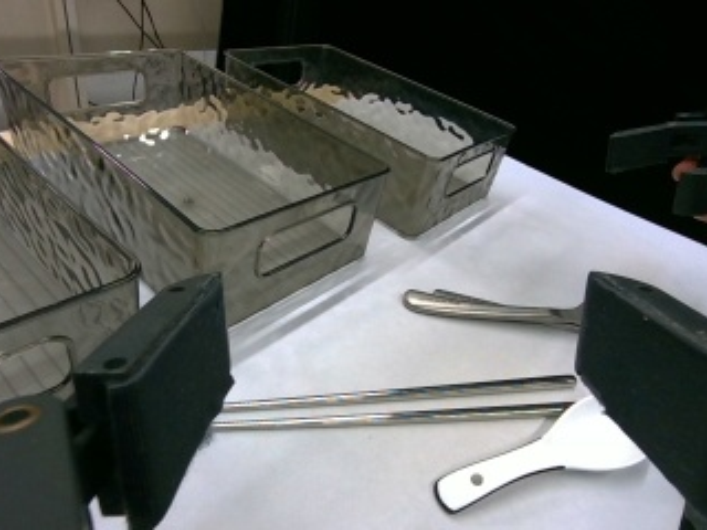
3D distance between the spot at pixel 434,102 and the spot at pixel 286,157: 8 inches.
depth to the spot at pixel 434,102: 20 inches.
range to the spot at pixel 584,226: 20 inches.
the spot at pixel 113,283 to the spot at pixel 608,321 dist: 7 inches.
the spot at pixel 113,283 camera distance: 8 inches.
